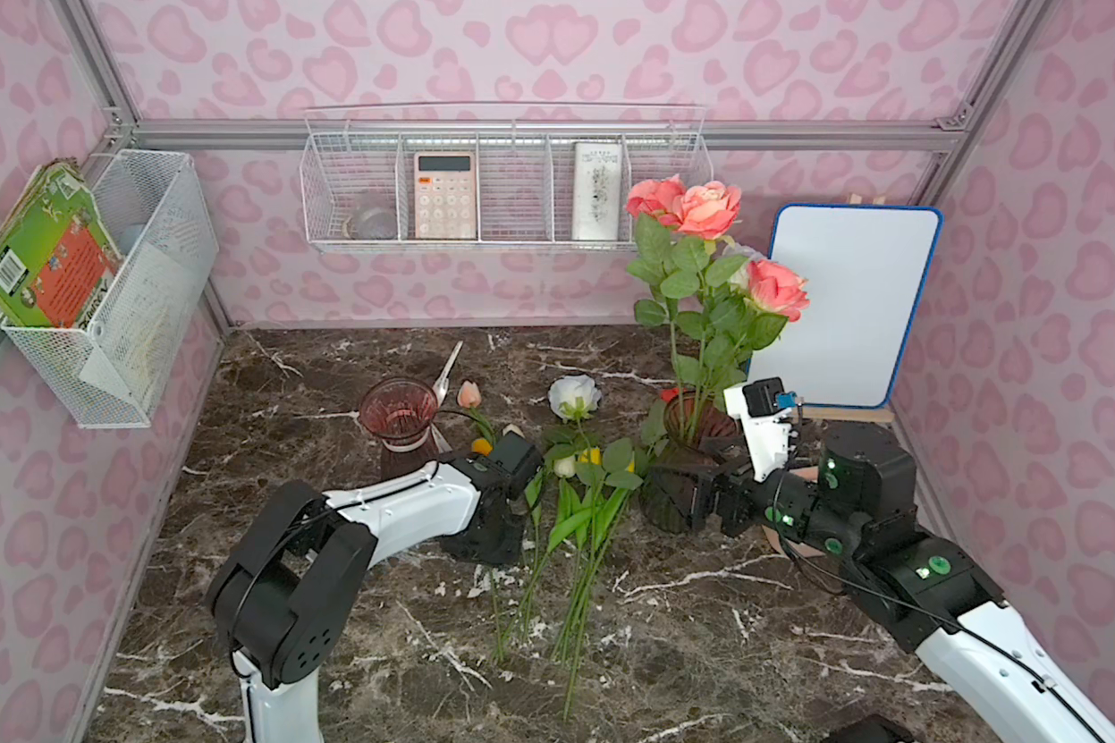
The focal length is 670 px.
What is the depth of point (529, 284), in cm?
120.7
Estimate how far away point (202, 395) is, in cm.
118.8
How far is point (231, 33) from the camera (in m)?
0.882
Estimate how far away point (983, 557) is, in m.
0.978
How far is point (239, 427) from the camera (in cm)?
109.3
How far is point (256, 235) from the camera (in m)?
1.127
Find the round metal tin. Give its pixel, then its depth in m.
(372, 223), 0.950 m
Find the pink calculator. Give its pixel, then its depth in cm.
(444, 182), 95.4 cm
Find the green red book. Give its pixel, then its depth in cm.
(48, 258), 72.8 cm
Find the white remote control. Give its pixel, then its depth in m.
(597, 179), 0.938 m
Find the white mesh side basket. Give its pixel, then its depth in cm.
(114, 371), 73.5 cm
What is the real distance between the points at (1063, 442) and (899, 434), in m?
0.264
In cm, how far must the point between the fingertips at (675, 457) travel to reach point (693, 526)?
10.2
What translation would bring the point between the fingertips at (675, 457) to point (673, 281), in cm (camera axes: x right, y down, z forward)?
0.6, -19.5, 3.4
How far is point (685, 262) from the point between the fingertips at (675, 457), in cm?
21.5
